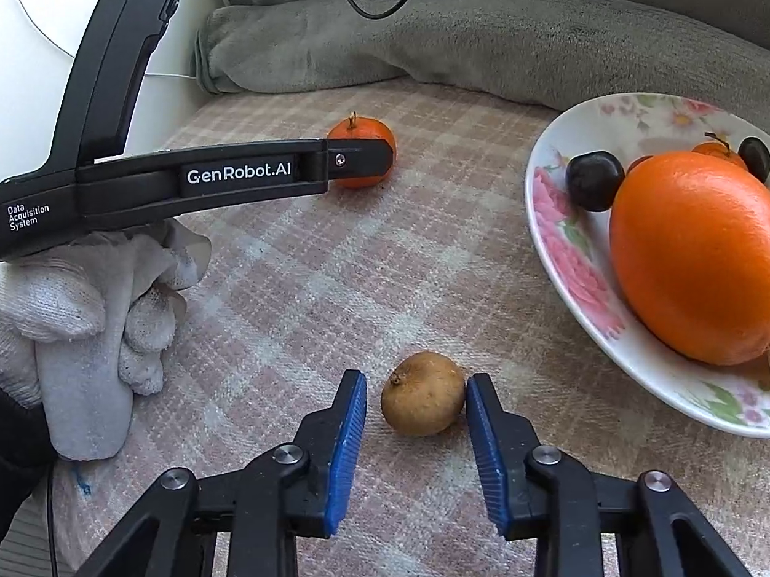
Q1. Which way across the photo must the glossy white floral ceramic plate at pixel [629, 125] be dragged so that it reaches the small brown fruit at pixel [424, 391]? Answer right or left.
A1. left

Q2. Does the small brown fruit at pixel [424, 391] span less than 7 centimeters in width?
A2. yes

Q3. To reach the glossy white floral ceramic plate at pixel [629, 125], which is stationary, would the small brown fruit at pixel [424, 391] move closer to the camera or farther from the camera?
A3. farther

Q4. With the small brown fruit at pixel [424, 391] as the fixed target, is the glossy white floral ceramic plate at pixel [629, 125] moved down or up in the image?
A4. down

